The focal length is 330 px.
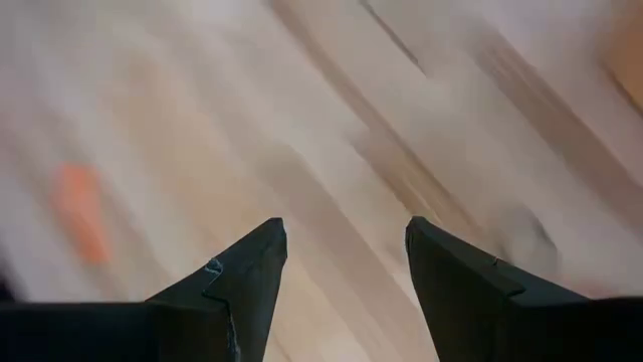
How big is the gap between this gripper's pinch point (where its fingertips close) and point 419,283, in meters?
0.03

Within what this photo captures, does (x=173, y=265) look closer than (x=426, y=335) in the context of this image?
No

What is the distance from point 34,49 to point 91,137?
9.3 cm

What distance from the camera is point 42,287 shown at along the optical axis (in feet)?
0.92

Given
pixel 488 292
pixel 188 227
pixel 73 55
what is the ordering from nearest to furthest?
pixel 488 292, pixel 188 227, pixel 73 55

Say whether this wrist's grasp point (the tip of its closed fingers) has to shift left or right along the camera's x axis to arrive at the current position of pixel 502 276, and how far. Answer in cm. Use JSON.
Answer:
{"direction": "right", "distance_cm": 2.8}

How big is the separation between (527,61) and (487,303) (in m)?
0.16

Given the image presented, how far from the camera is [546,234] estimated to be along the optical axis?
6.90 inches

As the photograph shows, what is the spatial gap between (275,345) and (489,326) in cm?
19.1

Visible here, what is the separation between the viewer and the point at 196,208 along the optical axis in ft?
0.77

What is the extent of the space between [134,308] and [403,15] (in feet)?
0.66

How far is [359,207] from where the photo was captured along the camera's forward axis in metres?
0.20

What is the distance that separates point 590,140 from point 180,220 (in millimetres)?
257

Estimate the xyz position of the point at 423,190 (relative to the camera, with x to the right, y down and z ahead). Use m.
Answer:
(0.060, 0.007, 0.192)

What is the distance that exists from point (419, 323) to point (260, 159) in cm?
14.3

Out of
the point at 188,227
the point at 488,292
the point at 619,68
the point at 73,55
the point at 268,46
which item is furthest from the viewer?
the point at 73,55

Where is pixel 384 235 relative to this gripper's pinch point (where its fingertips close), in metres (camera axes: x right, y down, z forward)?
(0.028, 0.016, 0.090)

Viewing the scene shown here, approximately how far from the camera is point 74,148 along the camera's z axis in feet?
0.86

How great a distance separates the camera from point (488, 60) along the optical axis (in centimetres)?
17.8

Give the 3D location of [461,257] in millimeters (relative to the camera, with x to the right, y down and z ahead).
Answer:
(33, 19, 77)

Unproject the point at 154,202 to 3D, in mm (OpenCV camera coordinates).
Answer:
(-124, 18, 245)

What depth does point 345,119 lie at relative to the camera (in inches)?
7.95

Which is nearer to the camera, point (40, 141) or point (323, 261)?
point (323, 261)

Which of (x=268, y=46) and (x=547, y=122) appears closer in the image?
(x=547, y=122)

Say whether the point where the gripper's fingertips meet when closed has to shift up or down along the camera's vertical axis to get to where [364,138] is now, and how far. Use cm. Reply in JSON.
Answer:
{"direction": "up", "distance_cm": 4.3}

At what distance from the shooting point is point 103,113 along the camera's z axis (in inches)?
9.97

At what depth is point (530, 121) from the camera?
17.4 cm
